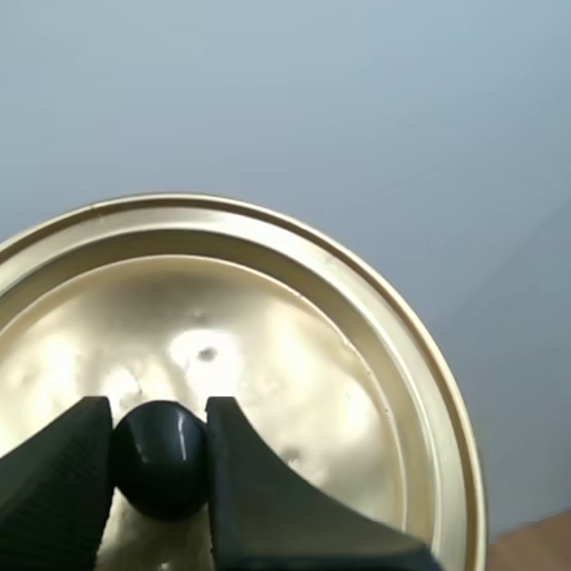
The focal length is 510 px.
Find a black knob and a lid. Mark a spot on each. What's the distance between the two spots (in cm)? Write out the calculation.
Black knob: at (159, 441), depth ≈ 11.8 cm
Lid: at (188, 299), depth ≈ 16.4 cm
Offset in the image plane ≈ 3.3 cm
Depth offset = 16.4 - 11.8 = 4.6 cm
Distance = sqrt(offset in the image plane^2 + depth offset^2) = sqrt(3.3^2 + 4.6^2) = 5.7 cm
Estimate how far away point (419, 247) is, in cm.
46.7
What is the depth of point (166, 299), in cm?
16.4
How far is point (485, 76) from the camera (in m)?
0.418
